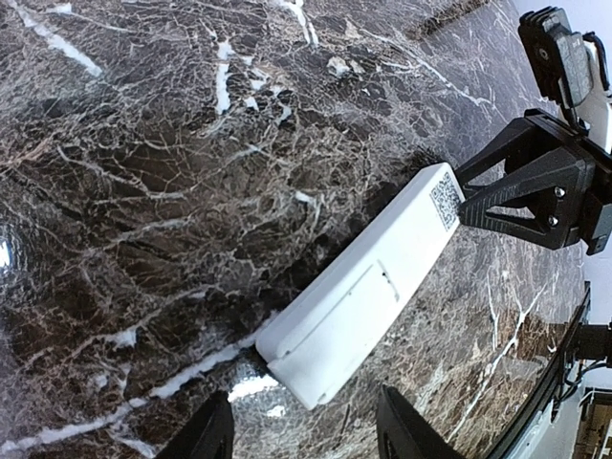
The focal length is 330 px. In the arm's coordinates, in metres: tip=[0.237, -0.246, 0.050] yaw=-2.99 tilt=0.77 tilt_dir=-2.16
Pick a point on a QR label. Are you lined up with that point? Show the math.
QR label: pixel (445, 196)
Where the gripper would land, going straight down: (252, 373)
Gap right in the picture ≈ 0.105 m
Gap up in the picture ≈ 0.080 m
Picture right, in the arm's axes = (cos(yaw), sin(yaw)) = (cos(-2.99), sin(-2.99)) = (-0.989, -0.151)
Picture up, in the arm's axes = (-sin(yaw), cos(yaw)) = (0.151, -0.989)
Move = gap right × picture right + gap up × picture up = 0.105 × (-0.989, -0.151) + 0.080 × (0.151, -0.989) = (-0.092, -0.095) m
New position = tip + move = (0.237, -0.246) + (-0.092, -0.095) = (0.145, -0.341) m
Length of the move = √((-0.092)² + (-0.095)²) = 0.132 m
Lined up (within 0.02 m)? 0.132 ≥ 0.02, so no
